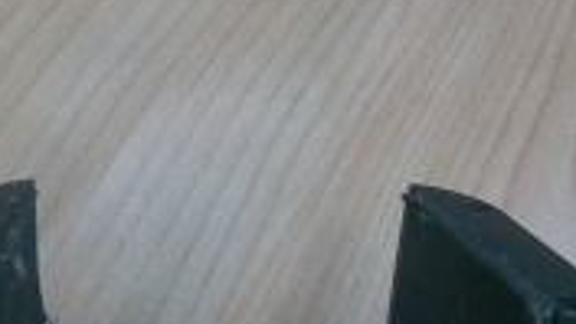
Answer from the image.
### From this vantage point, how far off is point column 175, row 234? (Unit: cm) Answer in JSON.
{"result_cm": 13.2}

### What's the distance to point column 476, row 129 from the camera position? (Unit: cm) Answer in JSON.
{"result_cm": 15.7}

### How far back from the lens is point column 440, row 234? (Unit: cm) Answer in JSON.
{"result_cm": 9.3}

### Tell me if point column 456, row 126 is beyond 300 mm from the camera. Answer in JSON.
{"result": false}

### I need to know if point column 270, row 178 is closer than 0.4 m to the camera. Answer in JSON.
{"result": true}

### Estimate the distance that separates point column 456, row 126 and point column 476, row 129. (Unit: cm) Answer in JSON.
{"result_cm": 0.4}

